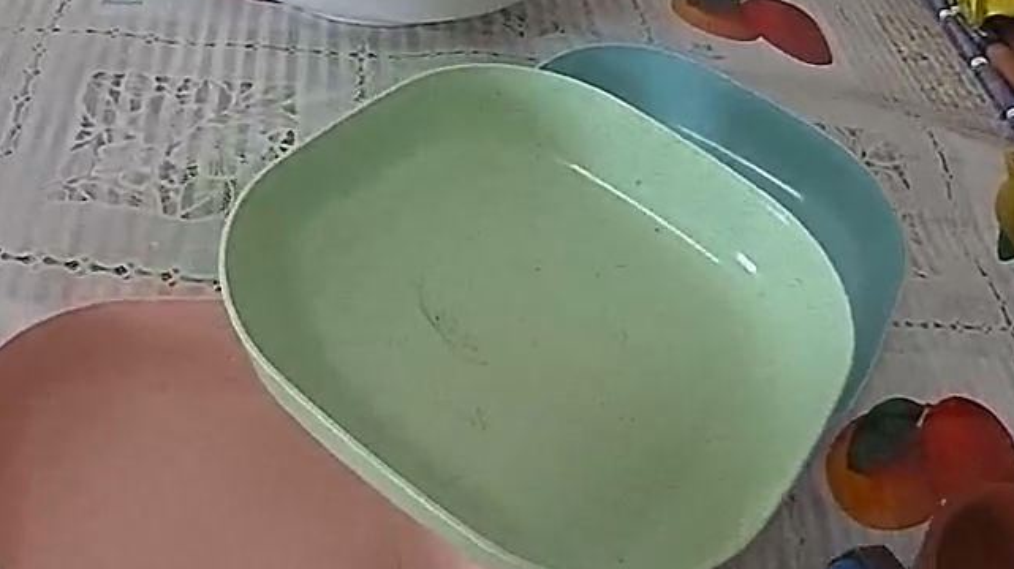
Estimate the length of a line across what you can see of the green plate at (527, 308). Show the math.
True span ≈ 14.4 cm
Edge pixels: (303, 142), (782, 497)
Apparent span = √((782 − 303)² + (497 − 142)²) = 596 px
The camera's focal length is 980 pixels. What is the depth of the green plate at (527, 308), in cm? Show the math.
Depth = focal length × true span / apparent span = 980 × 14.4 / 596 = 23.7 cm
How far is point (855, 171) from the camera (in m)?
0.31
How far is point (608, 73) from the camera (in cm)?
33.7
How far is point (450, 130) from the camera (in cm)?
27.4
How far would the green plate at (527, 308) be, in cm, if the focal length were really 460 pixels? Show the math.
Depth = focal length × true span / apparent span = 460 × 14.4 / 596 = 11.1 cm
